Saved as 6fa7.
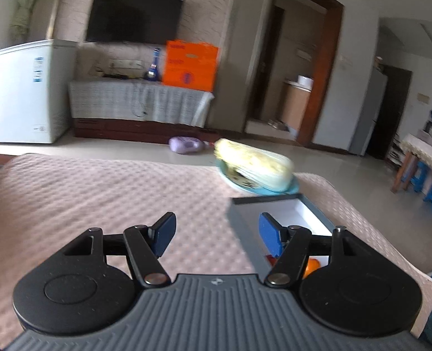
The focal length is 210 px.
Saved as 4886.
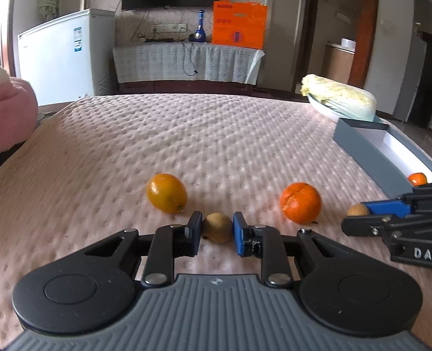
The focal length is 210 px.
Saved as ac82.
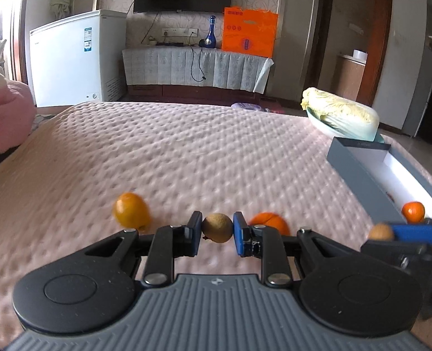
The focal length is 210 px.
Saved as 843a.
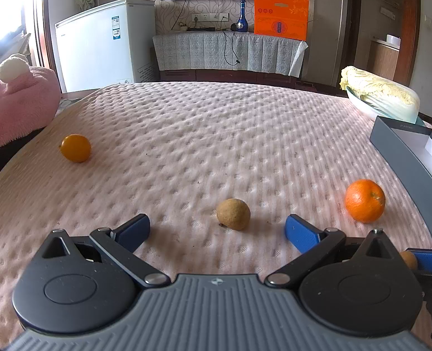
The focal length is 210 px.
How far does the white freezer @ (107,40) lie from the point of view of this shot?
That's 1.22 metres.

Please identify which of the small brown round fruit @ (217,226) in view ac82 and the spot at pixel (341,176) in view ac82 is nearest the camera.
The closer one is the small brown round fruit @ (217,226) in view ac82.

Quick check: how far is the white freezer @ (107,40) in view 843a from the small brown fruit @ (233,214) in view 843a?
My estimate is 1.75 metres.

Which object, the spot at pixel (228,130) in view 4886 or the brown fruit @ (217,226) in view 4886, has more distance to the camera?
That's the spot at pixel (228,130) in view 4886.

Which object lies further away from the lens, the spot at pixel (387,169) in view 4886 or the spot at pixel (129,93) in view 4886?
The farther one is the spot at pixel (129,93) in view 4886.

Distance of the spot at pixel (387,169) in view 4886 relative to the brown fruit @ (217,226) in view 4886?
I get 0.24 metres.

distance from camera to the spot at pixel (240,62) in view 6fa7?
Its depth is about 1.87 metres.

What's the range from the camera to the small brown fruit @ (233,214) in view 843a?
Roughly 0.14 metres from the viewpoint.

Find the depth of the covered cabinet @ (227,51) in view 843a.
1.41 metres, roughly.

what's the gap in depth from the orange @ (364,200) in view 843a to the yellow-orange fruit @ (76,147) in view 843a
0.06 metres behind.

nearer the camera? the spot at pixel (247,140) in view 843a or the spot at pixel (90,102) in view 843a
It looks like the spot at pixel (247,140) in view 843a is nearer.

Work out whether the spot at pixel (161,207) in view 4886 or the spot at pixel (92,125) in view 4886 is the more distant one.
That would be the spot at pixel (92,125) in view 4886.

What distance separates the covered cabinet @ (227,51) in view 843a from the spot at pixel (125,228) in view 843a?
Close to 1.63 metres.

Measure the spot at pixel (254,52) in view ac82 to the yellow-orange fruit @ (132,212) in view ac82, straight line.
Roughly 1.63 metres in a straight line.

